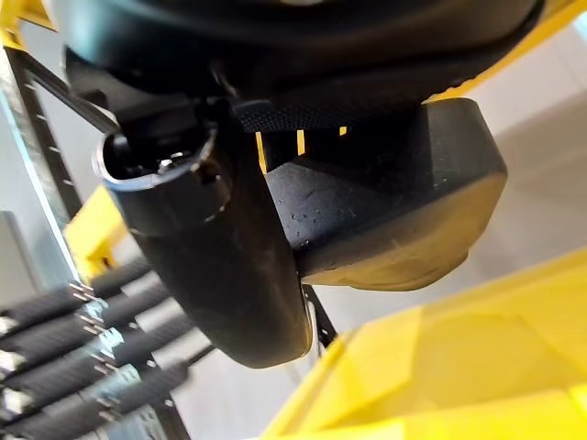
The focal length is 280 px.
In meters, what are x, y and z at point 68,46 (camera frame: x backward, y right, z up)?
(-0.046, -0.037, 0.030)

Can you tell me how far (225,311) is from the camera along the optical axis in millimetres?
72

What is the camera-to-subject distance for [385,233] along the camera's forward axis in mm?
75

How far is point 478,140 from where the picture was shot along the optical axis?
0.074 m

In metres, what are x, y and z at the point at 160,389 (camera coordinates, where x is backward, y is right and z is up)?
(-0.154, -0.073, -0.090)

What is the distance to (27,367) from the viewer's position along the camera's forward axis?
0.131 metres

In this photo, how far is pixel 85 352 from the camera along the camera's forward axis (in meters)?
0.143

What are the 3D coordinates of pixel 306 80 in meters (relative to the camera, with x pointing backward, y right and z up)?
(-0.050, 0.003, 0.027)

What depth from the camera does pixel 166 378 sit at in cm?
15.8

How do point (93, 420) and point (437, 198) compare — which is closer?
point (437, 198)

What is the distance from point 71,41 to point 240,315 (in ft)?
0.212

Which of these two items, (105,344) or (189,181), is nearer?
(189,181)

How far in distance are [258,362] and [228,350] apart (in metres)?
0.011

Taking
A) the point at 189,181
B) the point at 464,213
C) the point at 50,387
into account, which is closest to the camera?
the point at 189,181

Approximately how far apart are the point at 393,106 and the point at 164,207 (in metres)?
0.052

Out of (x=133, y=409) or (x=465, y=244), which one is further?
(x=133, y=409)

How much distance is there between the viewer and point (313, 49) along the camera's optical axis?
4.6 cm

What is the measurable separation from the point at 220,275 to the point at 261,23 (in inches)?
1.97

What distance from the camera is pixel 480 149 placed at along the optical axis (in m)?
0.072

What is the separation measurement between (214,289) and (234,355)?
0.030 meters

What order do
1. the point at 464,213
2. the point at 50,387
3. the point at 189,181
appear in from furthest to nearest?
the point at 50,387 > the point at 464,213 > the point at 189,181

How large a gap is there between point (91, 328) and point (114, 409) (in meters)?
0.043

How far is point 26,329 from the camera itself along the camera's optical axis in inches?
5.40
